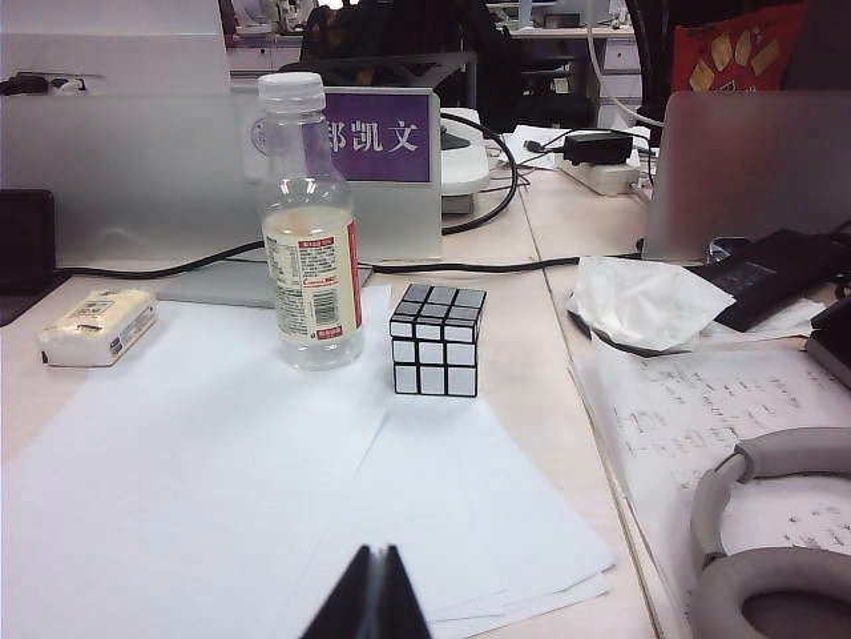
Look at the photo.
How much jaw opening does the silver cube puzzle require? Give it in millimetres. Roughly 57mm.
Give me the range from the camera to the silver cube puzzle. Give it in millimetres. Maybe 399mm.
Estimate the distance that separates the silver cube puzzle at (435,320) and the power strip at (604,179). Give it in millimetres. It's about 504mm.
